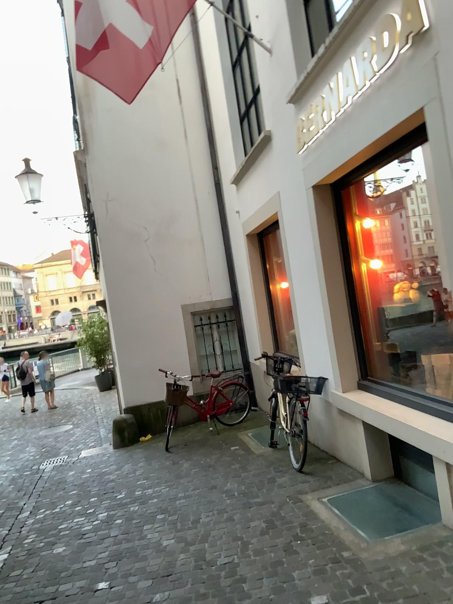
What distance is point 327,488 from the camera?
4.22 m

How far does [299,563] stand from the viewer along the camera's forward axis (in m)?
3.02

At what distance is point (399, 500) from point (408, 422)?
0.72 m

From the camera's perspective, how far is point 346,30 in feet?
11.5

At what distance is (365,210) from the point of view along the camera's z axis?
4520 mm

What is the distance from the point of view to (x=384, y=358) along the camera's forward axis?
4711 mm

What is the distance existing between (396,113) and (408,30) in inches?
18.1

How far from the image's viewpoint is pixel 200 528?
151 inches

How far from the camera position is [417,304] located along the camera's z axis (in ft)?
14.3

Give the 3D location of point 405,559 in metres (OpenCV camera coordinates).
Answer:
(1.02, 1.49, 2.85)

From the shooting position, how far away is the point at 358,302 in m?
4.73

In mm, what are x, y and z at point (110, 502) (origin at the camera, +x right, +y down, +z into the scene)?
(-1121, 2027, 4926)

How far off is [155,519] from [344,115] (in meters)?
3.56

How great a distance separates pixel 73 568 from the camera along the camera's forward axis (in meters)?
3.63

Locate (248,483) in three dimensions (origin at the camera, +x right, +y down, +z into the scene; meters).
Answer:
(0.21, 1.77, 4.73)

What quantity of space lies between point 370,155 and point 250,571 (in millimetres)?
2886

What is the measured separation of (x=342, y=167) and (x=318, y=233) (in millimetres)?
842
